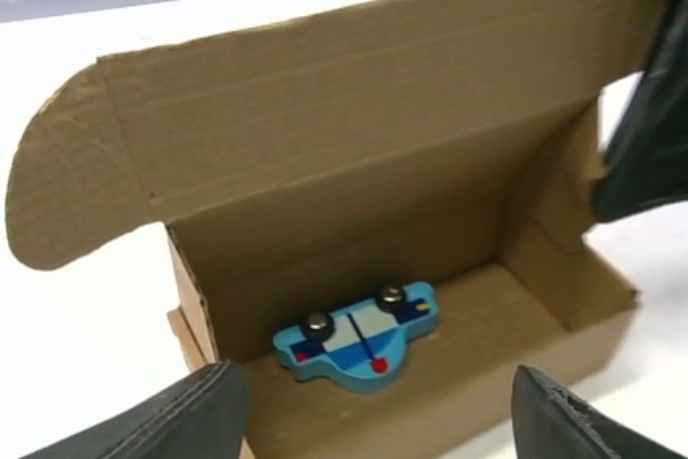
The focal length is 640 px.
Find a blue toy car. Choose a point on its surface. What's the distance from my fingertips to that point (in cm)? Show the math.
Where the fingertips would meet: pixel (376, 373), depth: about 15.0 cm
Blue toy car: pixel (353, 345), depth: about 30.4 cm
Ahead = object depth - fingertip depth = 30.4 - 15.0 = 15.4 cm
Right of the fingertips: about -1.5 cm
Down from the fingertips: about 0.4 cm
Distance = sqrt(ahead^2 + right^2 + down^2) = sqrt(15.4^2 + (-1.5)^2 + 0.4^2) = 15.5 cm
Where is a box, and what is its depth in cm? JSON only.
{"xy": [332, 155], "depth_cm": 20.5}
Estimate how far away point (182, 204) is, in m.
0.19
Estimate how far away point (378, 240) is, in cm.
29.8
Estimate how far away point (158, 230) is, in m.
0.38
